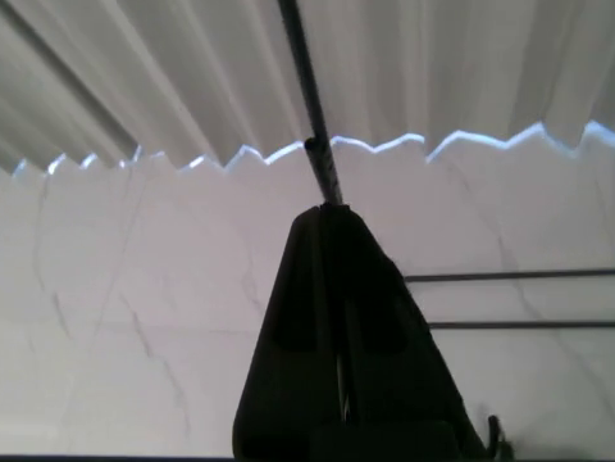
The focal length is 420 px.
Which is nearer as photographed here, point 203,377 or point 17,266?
point 203,377

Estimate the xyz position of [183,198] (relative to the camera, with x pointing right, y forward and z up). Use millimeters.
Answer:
(-478, 1584, 126)

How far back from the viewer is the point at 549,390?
1.049 meters

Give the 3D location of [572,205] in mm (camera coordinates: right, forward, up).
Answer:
(781, 1254, 74)

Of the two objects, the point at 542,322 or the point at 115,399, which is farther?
the point at 115,399

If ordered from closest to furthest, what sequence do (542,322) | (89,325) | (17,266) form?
1. (542,322)
2. (89,325)
3. (17,266)

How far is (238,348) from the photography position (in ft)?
4.164

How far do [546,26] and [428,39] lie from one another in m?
0.284

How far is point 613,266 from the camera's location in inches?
45.38

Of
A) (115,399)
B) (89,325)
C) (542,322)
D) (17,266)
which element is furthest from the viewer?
(17,266)

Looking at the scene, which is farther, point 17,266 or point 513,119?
point 17,266

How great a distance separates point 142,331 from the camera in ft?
4.483

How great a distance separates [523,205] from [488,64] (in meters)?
0.431

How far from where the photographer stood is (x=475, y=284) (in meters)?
1.208

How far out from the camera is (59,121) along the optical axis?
1576 millimetres

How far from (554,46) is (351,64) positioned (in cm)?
52.8

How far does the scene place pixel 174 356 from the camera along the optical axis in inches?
51.11

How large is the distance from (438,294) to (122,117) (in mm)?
1266

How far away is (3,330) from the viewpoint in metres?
1.490

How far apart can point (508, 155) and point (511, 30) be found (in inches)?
16.76

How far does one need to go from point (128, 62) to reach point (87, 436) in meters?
1.155

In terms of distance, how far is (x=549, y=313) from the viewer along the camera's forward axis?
1.132 meters

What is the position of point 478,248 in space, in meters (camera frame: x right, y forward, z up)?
(0.509, 1.259, -0.052)
